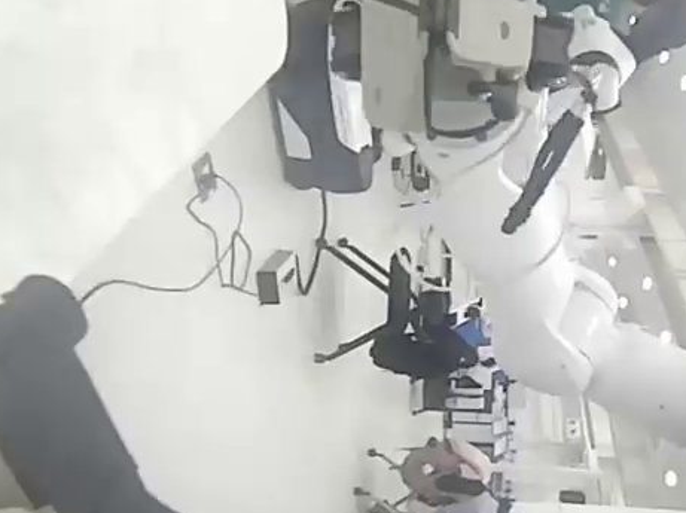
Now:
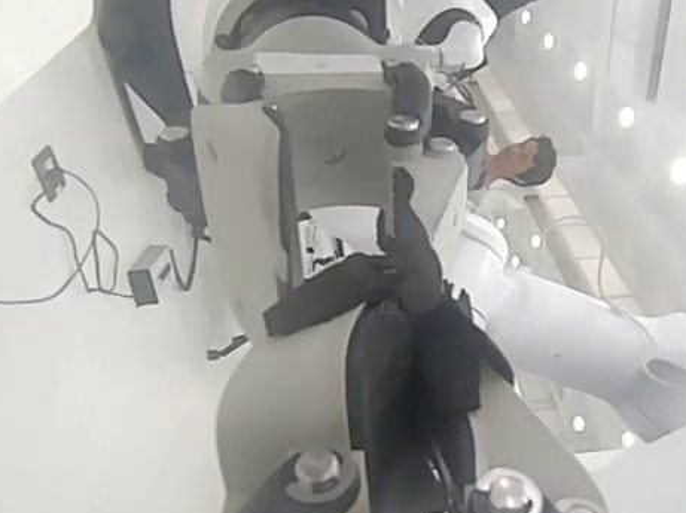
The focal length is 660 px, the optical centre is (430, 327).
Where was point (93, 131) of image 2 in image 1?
[245, 141]
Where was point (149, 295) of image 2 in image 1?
[272, 295]
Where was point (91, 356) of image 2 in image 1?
[217, 345]
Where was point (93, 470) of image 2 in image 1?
[204, 450]
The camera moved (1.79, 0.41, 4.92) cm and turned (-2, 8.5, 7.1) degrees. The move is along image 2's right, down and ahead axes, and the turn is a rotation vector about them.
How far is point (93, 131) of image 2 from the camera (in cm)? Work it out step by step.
Match in image 1: (245, 141)
Lens distortion: small
Corrected for the turn = (245, 141) rotated by (2, -8.5, -7.1) degrees = (106, 137)
Parallax in x = 106 - 93 = 13 px
Pixels from centre = 106 - 430 = -324 px
Depth = (focal length * move right - pixels from centre * move ahead) / parallax = (660 * 1.79 - (-324) * 4.92) / 13 = (1181.4 - (-1594.08)) / 13 = 2775.48 / 13 = 213.5 cm
